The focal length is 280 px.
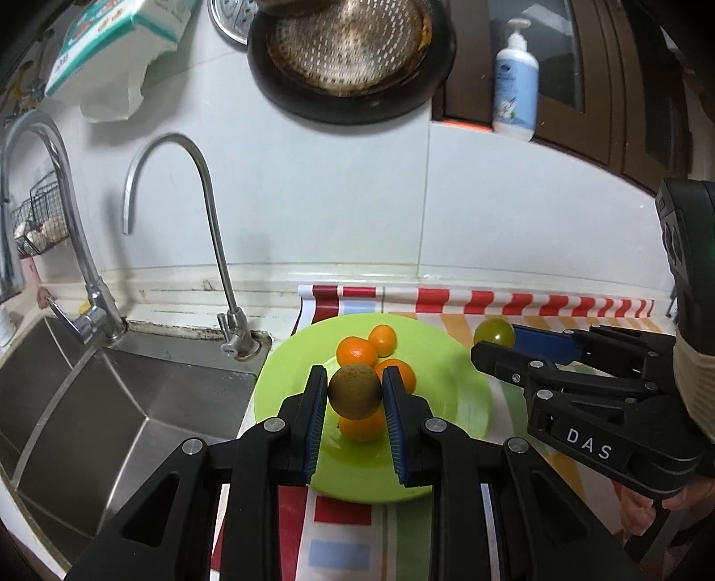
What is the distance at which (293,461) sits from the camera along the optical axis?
64 mm

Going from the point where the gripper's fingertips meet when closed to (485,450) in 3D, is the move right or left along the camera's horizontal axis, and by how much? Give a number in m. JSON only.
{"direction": "right", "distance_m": 0.038}

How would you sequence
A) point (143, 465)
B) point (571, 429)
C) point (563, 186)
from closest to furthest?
point (571, 429)
point (143, 465)
point (563, 186)

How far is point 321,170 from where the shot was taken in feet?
0.963

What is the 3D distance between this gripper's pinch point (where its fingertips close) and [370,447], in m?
0.110

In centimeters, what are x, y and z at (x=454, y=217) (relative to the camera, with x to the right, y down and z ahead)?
(12.5, -10.8, 31.6)

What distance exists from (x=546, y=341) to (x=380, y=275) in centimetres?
25.2

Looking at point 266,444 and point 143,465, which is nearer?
point 266,444

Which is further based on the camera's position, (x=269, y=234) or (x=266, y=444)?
(x=269, y=234)

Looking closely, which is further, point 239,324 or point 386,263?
point 386,263

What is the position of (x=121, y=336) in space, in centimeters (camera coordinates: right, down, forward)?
(-39.2, 5.5, 33.8)

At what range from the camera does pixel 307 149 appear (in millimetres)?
280

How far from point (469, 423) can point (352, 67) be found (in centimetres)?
34.6

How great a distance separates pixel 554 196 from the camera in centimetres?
28.0

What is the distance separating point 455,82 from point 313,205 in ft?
0.886

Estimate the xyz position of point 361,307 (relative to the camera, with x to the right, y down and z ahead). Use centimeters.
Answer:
(1.0, 0.5, 36.6)

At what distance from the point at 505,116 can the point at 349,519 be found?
1.470 feet

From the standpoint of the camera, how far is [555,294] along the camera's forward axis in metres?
0.339

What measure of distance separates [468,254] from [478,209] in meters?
0.063

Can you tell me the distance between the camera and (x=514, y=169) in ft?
0.890

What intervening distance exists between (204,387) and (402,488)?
0.242m

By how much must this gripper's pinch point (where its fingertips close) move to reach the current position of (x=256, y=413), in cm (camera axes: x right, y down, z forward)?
(-8.3, 5.9, 8.0)

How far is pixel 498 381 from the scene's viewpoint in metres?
0.262

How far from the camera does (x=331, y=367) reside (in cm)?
27.8

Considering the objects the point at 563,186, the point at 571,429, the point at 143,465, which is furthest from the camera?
the point at 563,186

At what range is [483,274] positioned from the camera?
13.99 inches

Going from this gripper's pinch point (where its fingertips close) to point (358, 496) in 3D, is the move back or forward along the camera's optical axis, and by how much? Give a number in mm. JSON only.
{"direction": "forward", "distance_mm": 26}
